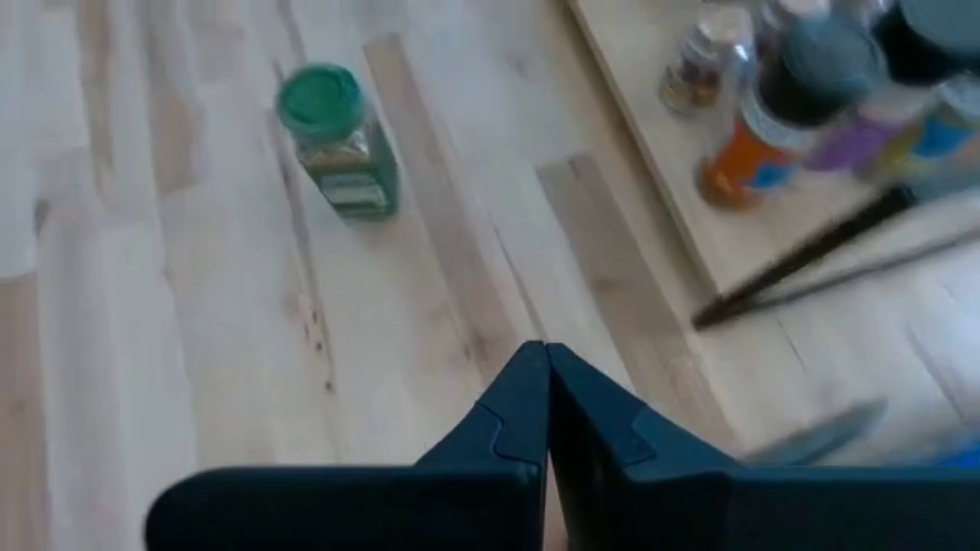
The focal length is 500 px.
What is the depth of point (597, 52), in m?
0.342
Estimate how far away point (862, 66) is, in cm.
19.8
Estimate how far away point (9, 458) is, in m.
0.301
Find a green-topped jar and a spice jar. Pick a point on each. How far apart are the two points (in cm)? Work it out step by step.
Green-topped jar: pixel (328, 117), depth ≈ 25.0 cm
Spice jar: pixel (824, 71), depth ≈ 19.8 cm
Difference across the image ≈ 21.8 cm
Depth difference = 25.0 - 19.8 = 5.2 cm
Total distance = sqrt(difference across the image^2 + depth difference^2) = sqrt(21.8^2 + 5.2^2) = 22.4 cm
